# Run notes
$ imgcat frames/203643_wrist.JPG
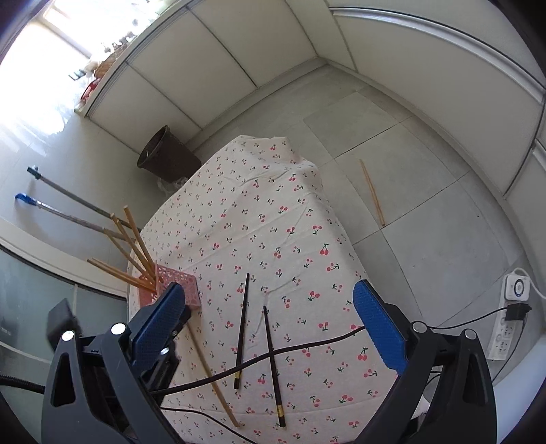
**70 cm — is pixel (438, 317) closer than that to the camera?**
yes

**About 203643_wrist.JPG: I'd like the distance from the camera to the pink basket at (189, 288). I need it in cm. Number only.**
36.6

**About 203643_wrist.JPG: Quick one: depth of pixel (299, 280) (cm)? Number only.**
29.0

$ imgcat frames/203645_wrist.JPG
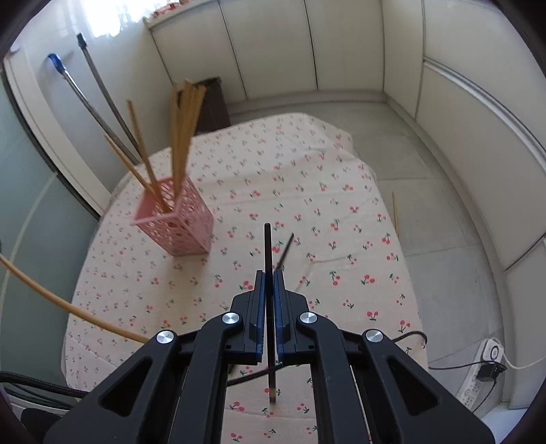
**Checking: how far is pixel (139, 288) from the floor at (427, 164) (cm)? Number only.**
99.2

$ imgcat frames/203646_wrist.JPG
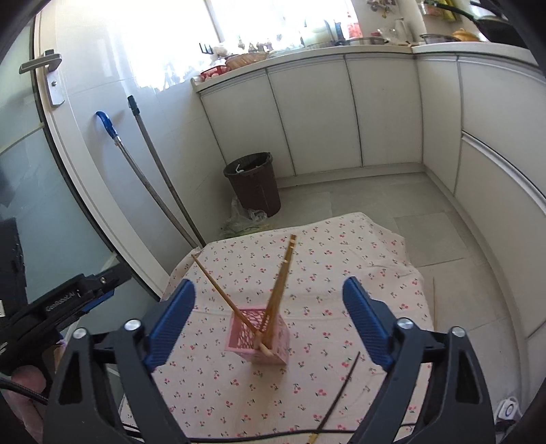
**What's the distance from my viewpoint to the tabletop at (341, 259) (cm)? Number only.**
44.1

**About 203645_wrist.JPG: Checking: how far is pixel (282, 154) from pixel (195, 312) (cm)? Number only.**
30.7

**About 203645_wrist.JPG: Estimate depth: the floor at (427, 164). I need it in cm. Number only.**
65.2

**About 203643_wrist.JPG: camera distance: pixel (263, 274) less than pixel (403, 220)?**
yes

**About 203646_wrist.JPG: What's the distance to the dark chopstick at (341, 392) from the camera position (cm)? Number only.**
23.6

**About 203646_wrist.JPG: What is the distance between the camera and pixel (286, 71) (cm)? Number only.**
83.1

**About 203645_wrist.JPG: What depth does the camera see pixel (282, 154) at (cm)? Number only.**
38.2

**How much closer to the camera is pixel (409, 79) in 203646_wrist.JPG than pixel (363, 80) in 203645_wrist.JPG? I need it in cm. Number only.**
18.8

